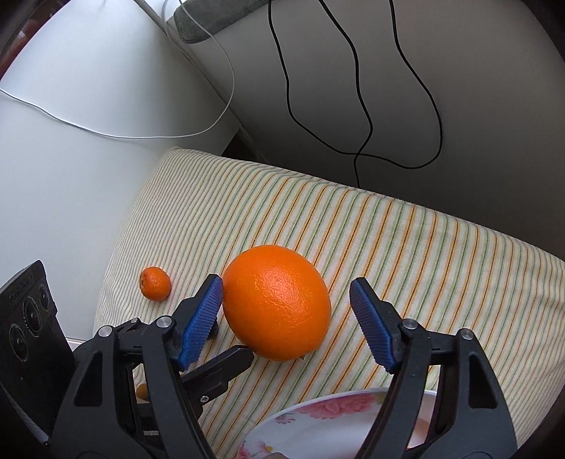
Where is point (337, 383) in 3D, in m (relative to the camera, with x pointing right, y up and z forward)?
(0.037, -0.112, 0.117)

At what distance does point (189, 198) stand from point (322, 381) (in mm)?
240

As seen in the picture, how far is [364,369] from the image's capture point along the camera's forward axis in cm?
11.4

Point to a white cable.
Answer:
[141, 136]

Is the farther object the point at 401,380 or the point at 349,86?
the point at 349,86

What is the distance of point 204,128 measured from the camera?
1.317 feet

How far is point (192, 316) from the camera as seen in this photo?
7.5 centimetres

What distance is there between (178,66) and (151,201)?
0.866ft

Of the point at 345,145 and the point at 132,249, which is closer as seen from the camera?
the point at 132,249

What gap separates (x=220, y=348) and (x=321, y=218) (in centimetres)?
14.2

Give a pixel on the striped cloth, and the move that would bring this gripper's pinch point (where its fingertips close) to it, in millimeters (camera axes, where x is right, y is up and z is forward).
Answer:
(406, 247), offset (86, 19, 6)

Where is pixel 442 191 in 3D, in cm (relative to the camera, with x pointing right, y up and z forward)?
(29.5, 5.7, 31.9)

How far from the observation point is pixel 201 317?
8.0 cm

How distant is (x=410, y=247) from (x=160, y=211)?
297 mm

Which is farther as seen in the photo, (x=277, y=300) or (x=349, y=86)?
(x=349, y=86)

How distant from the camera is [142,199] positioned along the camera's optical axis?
30.8 centimetres

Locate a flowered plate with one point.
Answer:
(318,420)

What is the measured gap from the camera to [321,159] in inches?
16.86

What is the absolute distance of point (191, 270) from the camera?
0.207 m

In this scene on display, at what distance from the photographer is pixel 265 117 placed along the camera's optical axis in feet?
1.232

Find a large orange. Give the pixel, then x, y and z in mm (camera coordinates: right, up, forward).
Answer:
(277, 304), at (-3, -39, 99)
